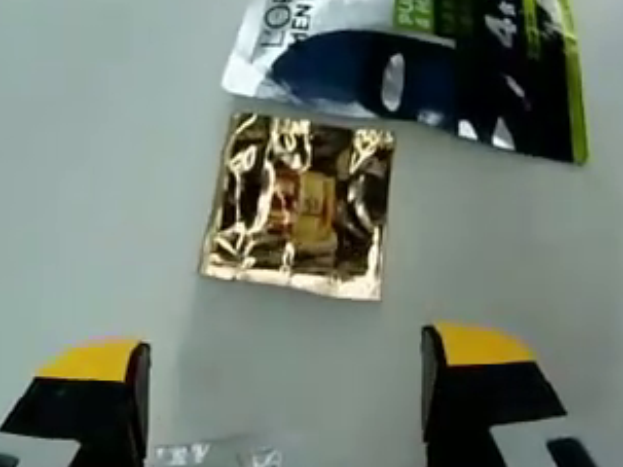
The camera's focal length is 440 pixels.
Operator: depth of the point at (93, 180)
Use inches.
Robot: About 6.2 inches from the camera.
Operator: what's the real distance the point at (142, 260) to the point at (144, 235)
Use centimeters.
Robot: ~0.9 centimeters
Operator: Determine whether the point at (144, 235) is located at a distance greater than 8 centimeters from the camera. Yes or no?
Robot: Yes.
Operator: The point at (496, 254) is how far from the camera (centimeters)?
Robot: It's 15.6 centimeters away.
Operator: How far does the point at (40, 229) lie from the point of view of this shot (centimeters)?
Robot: Roughly 15.4 centimeters from the viewpoint.
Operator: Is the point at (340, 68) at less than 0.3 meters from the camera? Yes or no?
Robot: Yes.
